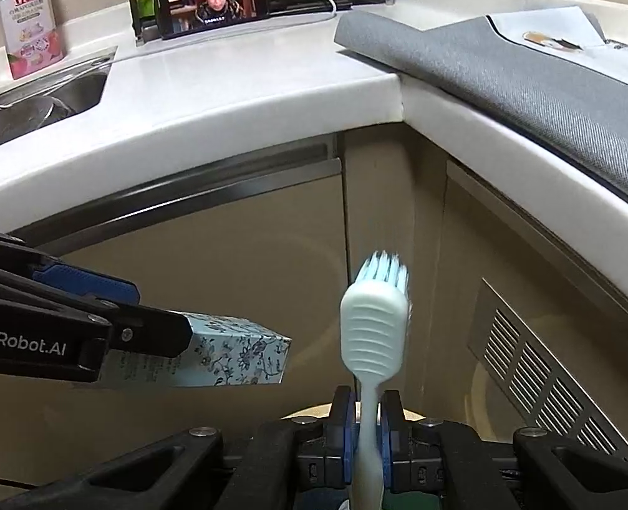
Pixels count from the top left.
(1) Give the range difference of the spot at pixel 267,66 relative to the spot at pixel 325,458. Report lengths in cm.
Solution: Something like 30.5 cm.
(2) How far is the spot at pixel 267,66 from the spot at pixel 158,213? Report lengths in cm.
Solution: Approximately 16.4 cm.
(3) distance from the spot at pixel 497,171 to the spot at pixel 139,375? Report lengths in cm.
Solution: Roughly 22.2 cm.
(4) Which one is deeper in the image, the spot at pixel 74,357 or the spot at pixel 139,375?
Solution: That would be the spot at pixel 139,375.
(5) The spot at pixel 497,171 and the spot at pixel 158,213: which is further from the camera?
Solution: The spot at pixel 158,213, it's more distant.
